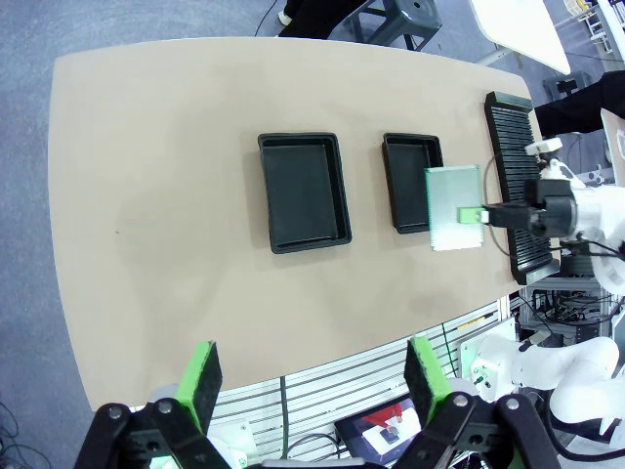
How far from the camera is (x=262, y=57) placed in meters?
0.568

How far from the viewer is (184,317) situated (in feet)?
1.668

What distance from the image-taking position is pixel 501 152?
75.3cm

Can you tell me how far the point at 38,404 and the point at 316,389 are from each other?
128.8cm

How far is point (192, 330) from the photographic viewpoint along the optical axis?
20.15 inches

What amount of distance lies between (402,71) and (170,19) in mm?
1251

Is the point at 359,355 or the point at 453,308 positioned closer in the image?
the point at 453,308

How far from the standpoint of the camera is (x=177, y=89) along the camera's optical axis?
0.514 metres

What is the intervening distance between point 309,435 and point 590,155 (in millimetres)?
3605

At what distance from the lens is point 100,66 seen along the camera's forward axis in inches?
18.25

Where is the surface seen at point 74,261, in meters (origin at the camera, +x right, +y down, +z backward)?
(-0.361, 0.034, -0.448)

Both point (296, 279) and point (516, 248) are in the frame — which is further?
point (516, 248)

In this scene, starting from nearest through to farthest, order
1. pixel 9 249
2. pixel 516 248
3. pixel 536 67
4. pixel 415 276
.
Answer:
pixel 415 276, pixel 516 248, pixel 9 249, pixel 536 67

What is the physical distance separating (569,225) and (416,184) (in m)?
0.319

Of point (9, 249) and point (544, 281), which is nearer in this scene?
point (9, 249)

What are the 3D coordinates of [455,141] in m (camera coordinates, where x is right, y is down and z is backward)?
(0.319, -0.218, -0.722)

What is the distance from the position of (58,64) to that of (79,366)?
50.3 centimetres

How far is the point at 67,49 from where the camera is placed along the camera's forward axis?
3.714 feet

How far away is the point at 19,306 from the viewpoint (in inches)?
41.58

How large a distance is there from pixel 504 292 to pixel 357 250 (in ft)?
1.402

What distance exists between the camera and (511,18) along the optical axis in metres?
0.885

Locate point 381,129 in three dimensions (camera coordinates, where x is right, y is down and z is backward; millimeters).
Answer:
(133, -212, -651)

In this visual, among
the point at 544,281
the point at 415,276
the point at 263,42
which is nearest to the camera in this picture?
the point at 263,42
